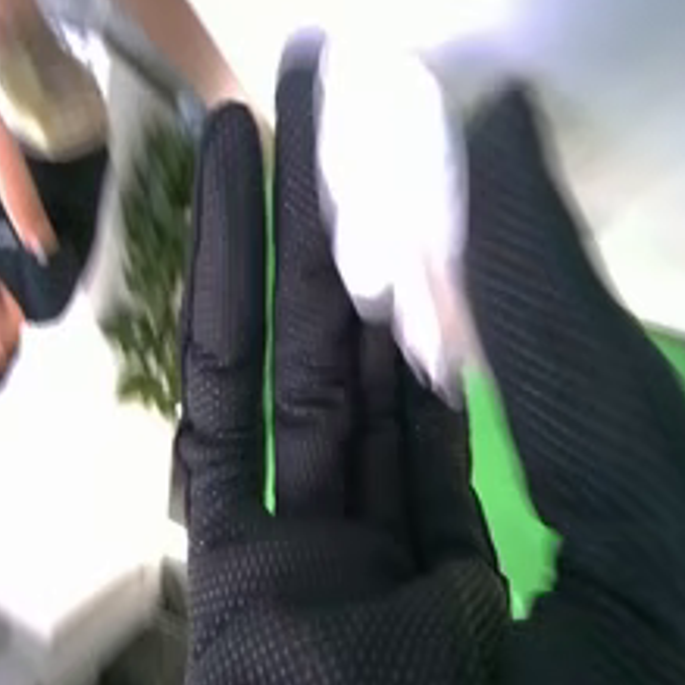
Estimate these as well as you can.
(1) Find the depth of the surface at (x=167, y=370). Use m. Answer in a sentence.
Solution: From the lens, the surface at (x=167, y=370) is about 2.841 m away.
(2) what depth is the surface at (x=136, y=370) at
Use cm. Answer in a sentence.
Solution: The distance between the lens and the surface at (x=136, y=370) is 268.3 cm.
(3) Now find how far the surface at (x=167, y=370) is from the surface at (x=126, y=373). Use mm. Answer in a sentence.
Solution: The surface at (x=167, y=370) lies at a distance from the surface at (x=126, y=373) of about 287 mm.
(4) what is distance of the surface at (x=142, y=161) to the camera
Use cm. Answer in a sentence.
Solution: The surface at (x=142, y=161) appears at a camera distance of 256.1 cm.
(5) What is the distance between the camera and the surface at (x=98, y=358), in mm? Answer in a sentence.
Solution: From where the picture was taken, the surface at (x=98, y=358) is about 2505 mm away.
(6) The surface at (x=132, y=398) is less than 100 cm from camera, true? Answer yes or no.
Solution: No.
